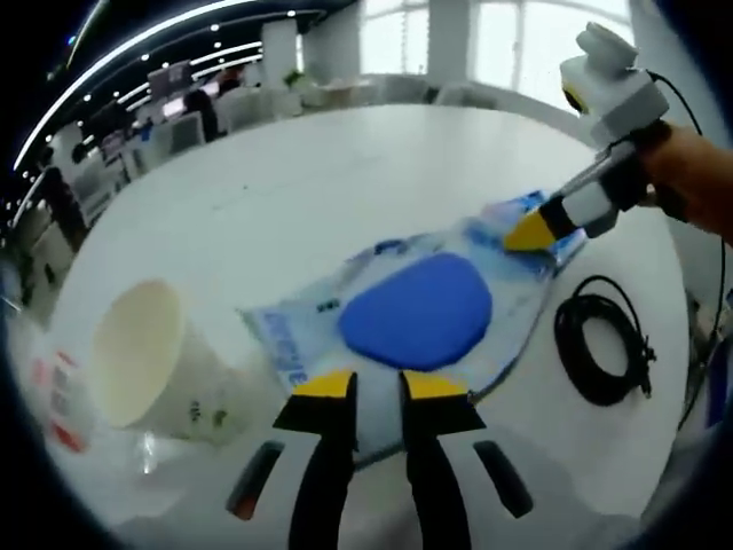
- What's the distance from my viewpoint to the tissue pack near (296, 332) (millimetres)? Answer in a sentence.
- The tissue pack near (296, 332) sits 142 mm from the camera.
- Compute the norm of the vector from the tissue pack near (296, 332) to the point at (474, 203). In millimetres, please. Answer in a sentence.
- The estimated distance from the point at (474, 203) to the tissue pack near (296, 332) is 241 mm.
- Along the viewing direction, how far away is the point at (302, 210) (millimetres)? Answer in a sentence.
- The point at (302, 210) lies at roughly 254 mm from the camera.
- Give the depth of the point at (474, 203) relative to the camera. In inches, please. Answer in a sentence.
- The point at (474, 203) has a depth from the camera of 10.5 in.
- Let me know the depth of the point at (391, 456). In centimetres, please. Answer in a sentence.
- In this image, the depth of the point at (391, 456) is roughly 9.7 cm.
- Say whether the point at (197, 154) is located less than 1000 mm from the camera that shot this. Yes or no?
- Yes
